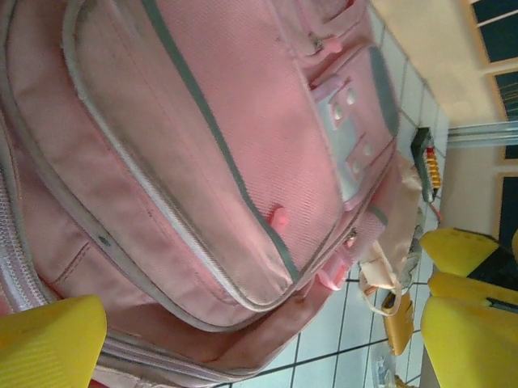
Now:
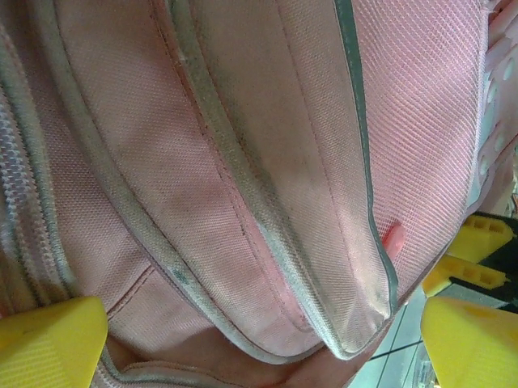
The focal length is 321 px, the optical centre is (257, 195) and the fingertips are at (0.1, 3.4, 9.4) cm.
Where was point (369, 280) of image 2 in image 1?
[257, 245]
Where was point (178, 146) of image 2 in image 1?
[93, 157]
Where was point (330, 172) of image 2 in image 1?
[200, 162]
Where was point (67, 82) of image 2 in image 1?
[18, 121]
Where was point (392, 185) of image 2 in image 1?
[264, 178]
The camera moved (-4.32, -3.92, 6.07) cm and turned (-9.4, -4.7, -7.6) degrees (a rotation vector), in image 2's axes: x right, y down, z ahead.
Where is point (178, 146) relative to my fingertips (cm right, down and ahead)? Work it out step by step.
Match in image 1: (93, 157)
Lens distortion: small
With the camera's turn undone = (93, 157) rotated by (9.4, 4.7, 7.6) degrees = (129, 85)
Shift in y = 85 - 146 = -61 px
Pixels from centre = 85 - 195 = -110 px
Depth = (focal length × move down - pixels from centre × move ahead) / shift = (321 × (-3.92) - (-110) × 6.07) / (-61) = (-1258.32 - (-667.7)) / (-61) = -590.62 / (-61) = 9.7 cm
Right of the camera = (x - centre x) × depth / focal length = (178 - 257) × 9.7 / 321 = -2.4 cm
Down from the camera = (y - centre y) × depth / focal length = (146 - 195) × 9.7 / 321 = -1.5 cm
From the fingertips = (right, down, depth) - fingertips = (-2.4, -1.5, 9.7) - (0.1, 3.4, 9.4) = (-2.5, -4.9, 0.3) cm
Between the fingers? no
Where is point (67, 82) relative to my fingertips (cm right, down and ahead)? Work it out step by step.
Match in image 1: (18, 121)
Lens distortion: small
With the camera's turn undone = (18, 121) rotated by (9.4, 4.7, 7.6) degrees = (59, 39)
Shift in y = 39 - 82 = -43 px
Pixels from centre = 39 - 195 = -156 px
Depth = (focal length × move down - pixels from centre × move ahead) / shift = (321 × (-3.92) - (-156) × 6.07) / (-43) = (-1258.32 - (-946.92)) / (-43) = -311.4 / (-43) = 7.2 cm
Right of the camera = (x - centre x) × depth / focal length = (67 - 257) × 7.2 / 321 = -4.3 cm
Down from the camera = (y - centre y) × depth / focal length = (82 - 195) × 7.2 / 321 = -2.5 cm
From the fingertips = (right, down, depth) - fingertips = (-4.3, -2.5, 7.2) - (0.1, 3.4, 9.4) = (-4.4, -5.9, -2.2) cm
Between the fingers? no
